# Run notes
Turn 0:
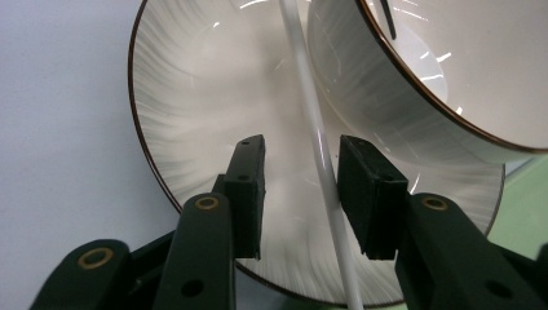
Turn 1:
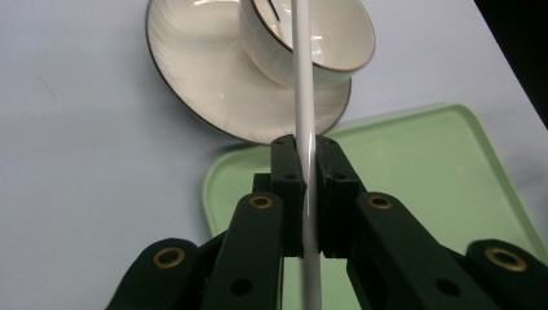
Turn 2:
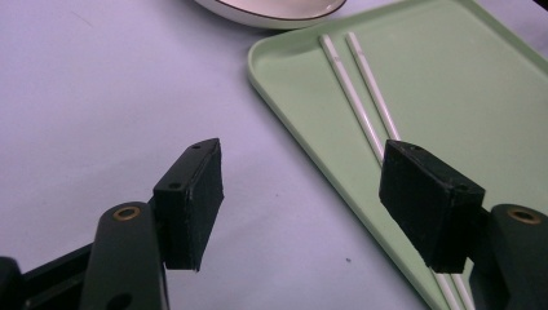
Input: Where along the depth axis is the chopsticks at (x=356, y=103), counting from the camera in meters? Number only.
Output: 0.227
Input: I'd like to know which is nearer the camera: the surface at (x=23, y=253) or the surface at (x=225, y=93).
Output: surface at (x=23, y=253)
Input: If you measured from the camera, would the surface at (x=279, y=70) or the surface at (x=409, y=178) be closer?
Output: surface at (x=409, y=178)
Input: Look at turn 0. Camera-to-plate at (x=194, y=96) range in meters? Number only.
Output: 0.124
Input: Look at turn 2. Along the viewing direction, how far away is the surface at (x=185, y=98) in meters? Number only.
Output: 0.192
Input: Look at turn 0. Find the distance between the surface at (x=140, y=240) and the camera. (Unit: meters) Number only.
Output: 0.111
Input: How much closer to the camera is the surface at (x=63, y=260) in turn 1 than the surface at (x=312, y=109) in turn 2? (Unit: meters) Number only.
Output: 0.052
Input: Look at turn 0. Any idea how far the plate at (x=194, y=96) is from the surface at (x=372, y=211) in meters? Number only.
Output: 0.089
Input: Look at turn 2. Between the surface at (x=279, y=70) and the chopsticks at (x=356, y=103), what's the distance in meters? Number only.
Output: 0.067
